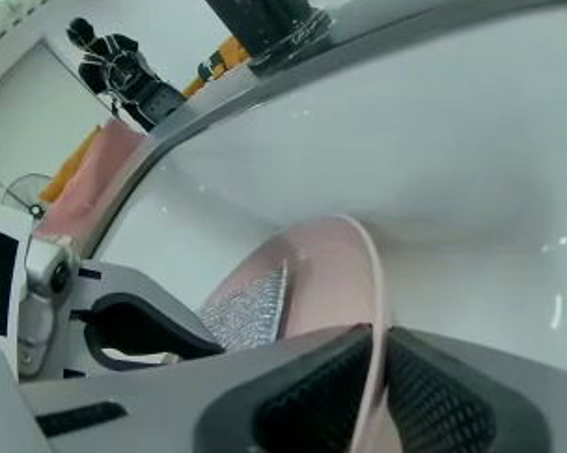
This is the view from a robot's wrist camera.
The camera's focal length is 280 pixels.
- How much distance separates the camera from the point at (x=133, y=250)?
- 31.6 cm
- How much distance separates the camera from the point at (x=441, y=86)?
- 10.5 cm
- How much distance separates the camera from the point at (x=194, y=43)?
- 338.5 cm
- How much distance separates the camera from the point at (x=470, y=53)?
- 8.6 cm
